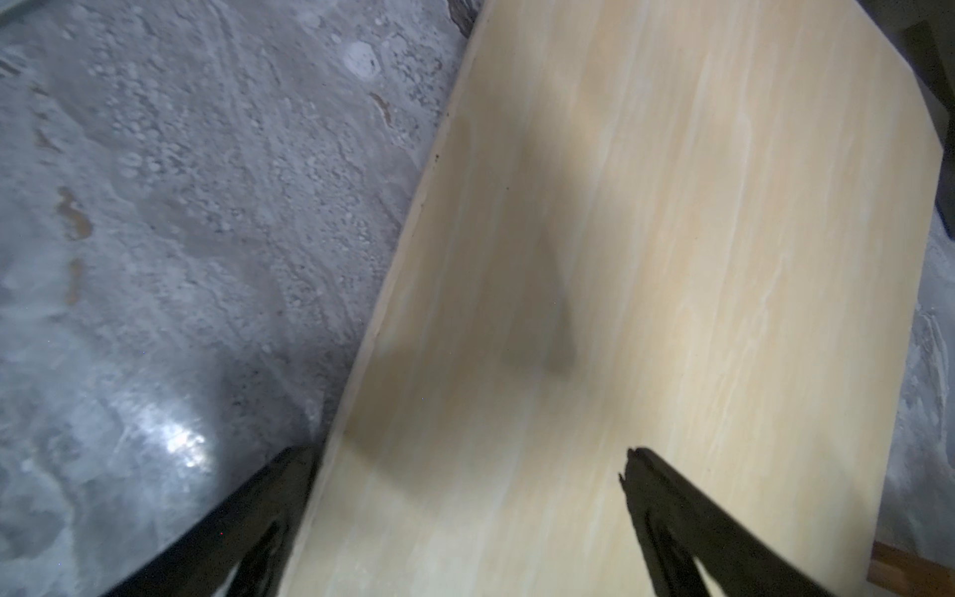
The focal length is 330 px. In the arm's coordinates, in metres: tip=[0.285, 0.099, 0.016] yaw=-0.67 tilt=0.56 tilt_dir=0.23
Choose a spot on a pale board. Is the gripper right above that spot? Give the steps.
Pale board: at (651, 280)
Spot straight below the gripper: (456, 447)
Error right in the picture ≈ 0.081 m
Error up in the picture ≈ 0.049 m
Picture right, in the arm's axes = (cos(yaw), sin(yaw)) = (cos(-0.67), sin(-0.67)) = (0.784, -0.621)
Picture up, in the arm's axes = (-sin(yaw), cos(yaw)) = (0.621, 0.784)
Move = error right × picture right + error up × picture up = 0.081 × (0.784, -0.621) + 0.049 × (0.621, 0.784) = (0.094, -0.012) m
Goal = tip + move = (0.285, 0.099) + (0.094, -0.012) = (0.379, 0.087) m
Length of the move = √(0.094² + (-0.012)²) = 0.095 m
Lined up (within 0.02 m)? 0.095 ≥ 0.02, so no
